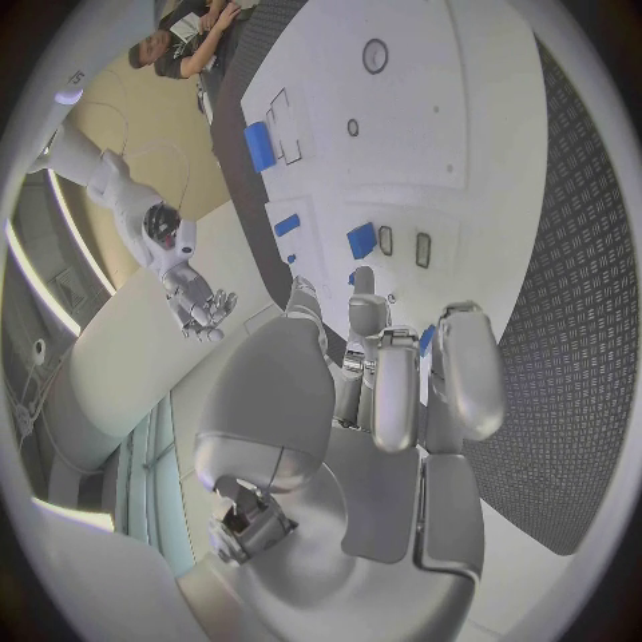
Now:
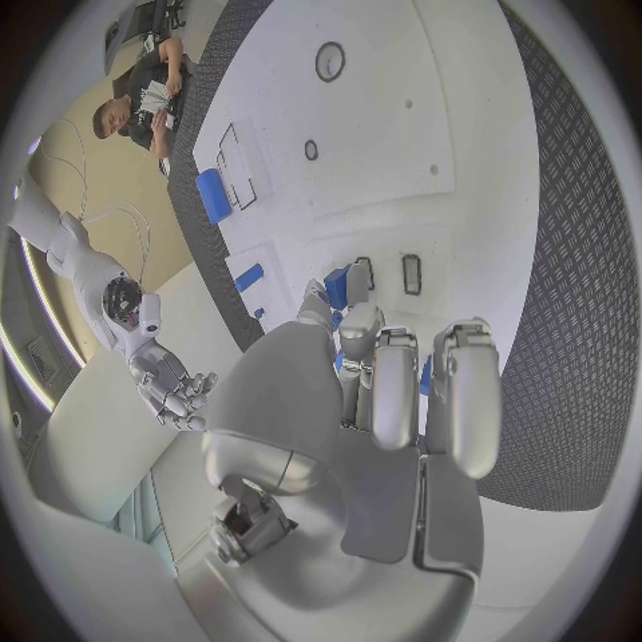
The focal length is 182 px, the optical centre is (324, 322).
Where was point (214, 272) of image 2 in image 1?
[252, 214]
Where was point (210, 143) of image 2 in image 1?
[261, 100]
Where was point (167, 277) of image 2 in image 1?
[202, 214]
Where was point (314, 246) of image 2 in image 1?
[347, 209]
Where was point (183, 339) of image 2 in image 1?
[212, 274]
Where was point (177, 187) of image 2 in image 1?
[222, 133]
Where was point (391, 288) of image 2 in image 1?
[405, 257]
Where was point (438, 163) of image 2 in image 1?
[453, 164]
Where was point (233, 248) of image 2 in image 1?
[273, 196]
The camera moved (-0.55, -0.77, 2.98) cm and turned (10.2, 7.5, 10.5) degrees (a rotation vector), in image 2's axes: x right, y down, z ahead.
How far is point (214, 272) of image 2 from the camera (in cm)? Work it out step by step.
Same point in image 1: (252, 214)
Lens distortion: too large to triangulate
Depth ~ 40.4 cm
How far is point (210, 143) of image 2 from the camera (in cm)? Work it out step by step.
Same point in image 1: (261, 100)
Lens distortion: too large to triangulate
Depth ~ 16.9 cm
